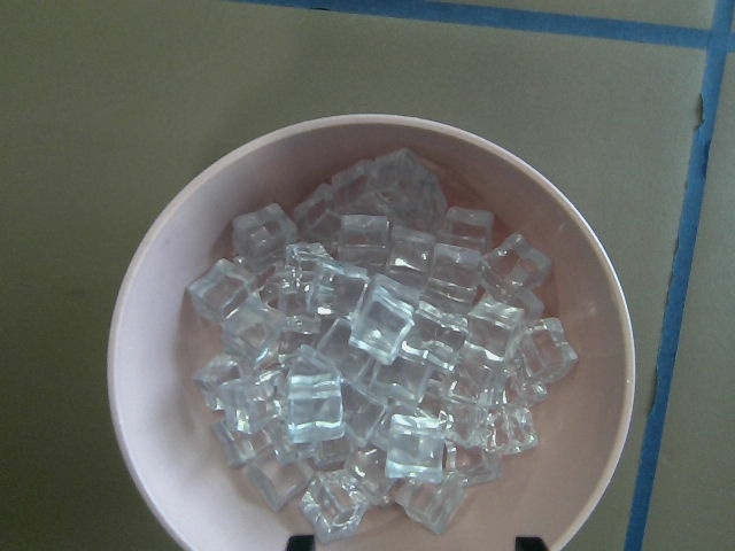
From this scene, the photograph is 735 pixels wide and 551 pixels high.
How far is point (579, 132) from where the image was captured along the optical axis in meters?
0.287

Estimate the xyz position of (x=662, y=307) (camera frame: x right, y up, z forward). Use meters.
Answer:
(0.164, -0.019, 0.297)

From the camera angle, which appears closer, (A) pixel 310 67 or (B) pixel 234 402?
(B) pixel 234 402

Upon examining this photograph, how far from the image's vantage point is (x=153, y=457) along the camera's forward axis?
0.219 meters

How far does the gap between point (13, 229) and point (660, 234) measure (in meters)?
0.363

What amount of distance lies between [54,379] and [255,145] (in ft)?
0.694

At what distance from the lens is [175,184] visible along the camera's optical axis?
0.296 m

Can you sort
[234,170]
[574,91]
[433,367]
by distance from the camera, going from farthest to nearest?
[574,91] → [433,367] → [234,170]

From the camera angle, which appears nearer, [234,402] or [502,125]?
[234,402]

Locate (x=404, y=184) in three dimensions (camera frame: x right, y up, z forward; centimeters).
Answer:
(1.6, 3.9, 23.1)

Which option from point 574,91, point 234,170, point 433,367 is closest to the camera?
point 234,170

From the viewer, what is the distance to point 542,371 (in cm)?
24.0

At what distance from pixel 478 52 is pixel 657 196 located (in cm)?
12.6

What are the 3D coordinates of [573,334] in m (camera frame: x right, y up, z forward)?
(0.091, -0.027, 0.236)

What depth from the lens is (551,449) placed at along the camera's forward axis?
0.794ft

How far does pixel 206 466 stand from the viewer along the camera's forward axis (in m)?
0.245

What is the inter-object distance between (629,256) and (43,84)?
33.8cm

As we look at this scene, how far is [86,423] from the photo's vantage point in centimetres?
31.1

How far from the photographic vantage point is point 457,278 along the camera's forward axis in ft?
0.788

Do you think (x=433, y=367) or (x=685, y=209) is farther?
(x=685, y=209)

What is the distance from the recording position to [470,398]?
24.4 cm

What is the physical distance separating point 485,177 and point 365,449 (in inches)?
5.31

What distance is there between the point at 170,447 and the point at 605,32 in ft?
0.981
